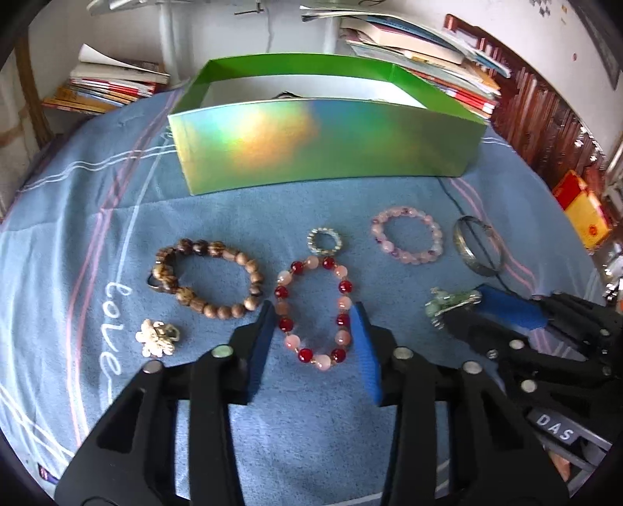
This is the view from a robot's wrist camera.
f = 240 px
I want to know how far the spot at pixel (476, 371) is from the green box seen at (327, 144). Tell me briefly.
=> I'd say 6.4 inches.
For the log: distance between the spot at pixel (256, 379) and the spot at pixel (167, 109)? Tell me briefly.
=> Straight line: 15.2 inches.
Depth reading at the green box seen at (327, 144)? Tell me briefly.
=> 6.4 inches.
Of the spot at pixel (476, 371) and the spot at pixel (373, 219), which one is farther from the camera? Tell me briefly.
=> The spot at pixel (373, 219) is more distant.
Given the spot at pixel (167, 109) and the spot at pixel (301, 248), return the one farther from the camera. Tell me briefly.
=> The spot at pixel (167, 109) sits farther back.
